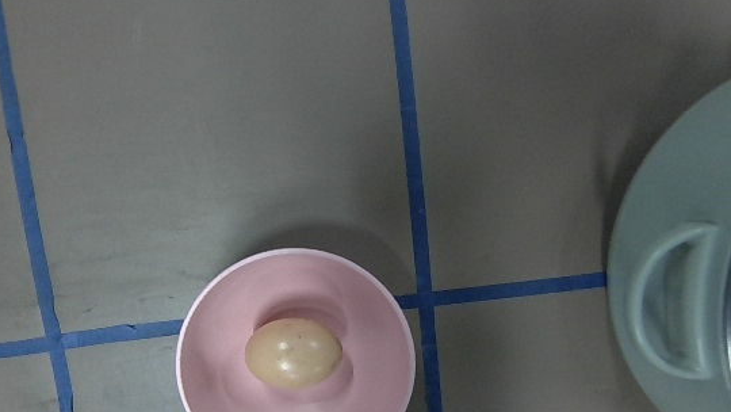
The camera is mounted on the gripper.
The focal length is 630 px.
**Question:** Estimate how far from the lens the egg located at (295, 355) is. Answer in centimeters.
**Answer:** ~36.0 centimeters

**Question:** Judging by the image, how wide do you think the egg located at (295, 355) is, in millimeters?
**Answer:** ~56 millimeters

